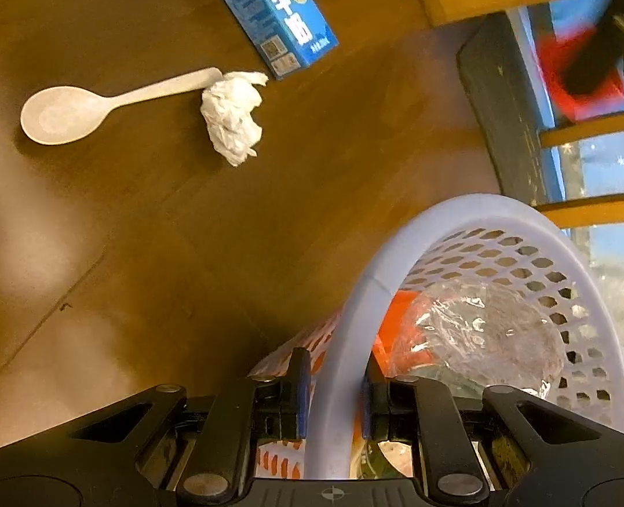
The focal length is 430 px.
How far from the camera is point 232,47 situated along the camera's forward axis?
303 millimetres

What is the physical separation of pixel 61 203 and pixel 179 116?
3.93 inches

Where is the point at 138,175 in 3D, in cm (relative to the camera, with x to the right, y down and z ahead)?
(-10.9, -4.8, 25.4)

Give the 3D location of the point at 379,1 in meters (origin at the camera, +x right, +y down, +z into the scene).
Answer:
(0.076, -0.297, 0.446)

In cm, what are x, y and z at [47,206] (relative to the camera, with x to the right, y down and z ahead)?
(-15.0, -2.7, 21.2)

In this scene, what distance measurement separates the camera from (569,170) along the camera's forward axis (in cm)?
88.4

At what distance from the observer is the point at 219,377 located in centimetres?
29.3

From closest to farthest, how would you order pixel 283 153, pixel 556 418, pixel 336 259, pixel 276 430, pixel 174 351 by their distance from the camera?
pixel 556 418
pixel 276 430
pixel 174 351
pixel 283 153
pixel 336 259

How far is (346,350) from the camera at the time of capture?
11.1 centimetres

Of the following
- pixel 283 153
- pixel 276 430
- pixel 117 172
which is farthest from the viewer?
pixel 283 153

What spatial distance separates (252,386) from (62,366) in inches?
7.32

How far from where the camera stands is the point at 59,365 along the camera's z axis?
21.3cm

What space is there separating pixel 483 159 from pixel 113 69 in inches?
22.11

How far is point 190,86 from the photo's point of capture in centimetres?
27.2

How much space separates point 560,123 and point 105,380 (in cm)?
100.1

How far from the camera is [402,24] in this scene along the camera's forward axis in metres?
0.481

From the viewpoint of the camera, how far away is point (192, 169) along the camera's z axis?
11.07 inches

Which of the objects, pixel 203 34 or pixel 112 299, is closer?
pixel 112 299

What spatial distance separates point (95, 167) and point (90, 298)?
7.7 centimetres

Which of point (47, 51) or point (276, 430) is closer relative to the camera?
point (276, 430)

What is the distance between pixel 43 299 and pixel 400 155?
0.378 metres

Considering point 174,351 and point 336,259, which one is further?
point 336,259

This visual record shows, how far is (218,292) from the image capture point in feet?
0.970
